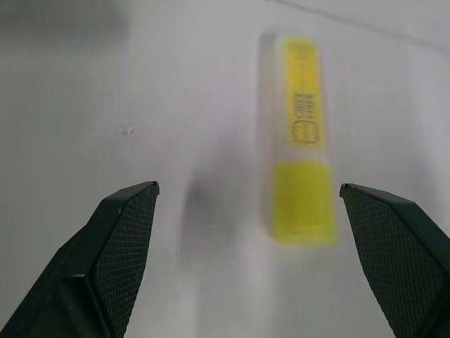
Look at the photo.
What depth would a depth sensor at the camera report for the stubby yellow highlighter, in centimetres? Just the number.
13.3
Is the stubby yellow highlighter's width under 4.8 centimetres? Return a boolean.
true
